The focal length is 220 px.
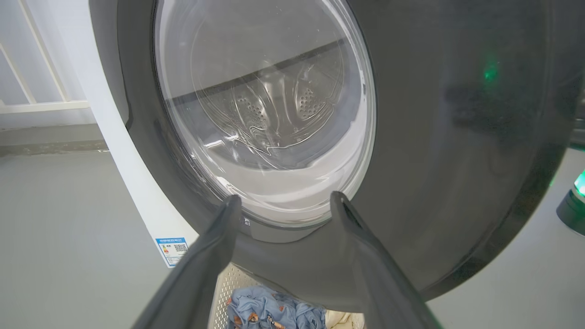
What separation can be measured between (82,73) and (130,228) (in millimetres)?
575

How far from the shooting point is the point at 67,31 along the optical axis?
296 millimetres

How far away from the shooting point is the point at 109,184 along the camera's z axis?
905mm

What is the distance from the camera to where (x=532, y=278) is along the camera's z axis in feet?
1.802

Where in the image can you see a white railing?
(41, 104)

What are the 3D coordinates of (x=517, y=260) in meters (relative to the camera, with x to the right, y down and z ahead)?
(0.630, 0.282, 0.602)

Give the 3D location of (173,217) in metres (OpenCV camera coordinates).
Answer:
(-0.250, 0.123, 0.476)

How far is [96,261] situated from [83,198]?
349 millimetres

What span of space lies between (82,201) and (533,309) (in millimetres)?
1401

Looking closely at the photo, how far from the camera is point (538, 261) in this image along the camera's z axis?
1.956 feet

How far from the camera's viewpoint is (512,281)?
54.7 cm

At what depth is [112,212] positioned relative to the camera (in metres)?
0.778

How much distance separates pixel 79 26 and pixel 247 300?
20.08 inches

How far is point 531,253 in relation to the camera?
0.619m

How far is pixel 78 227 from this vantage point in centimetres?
72.0
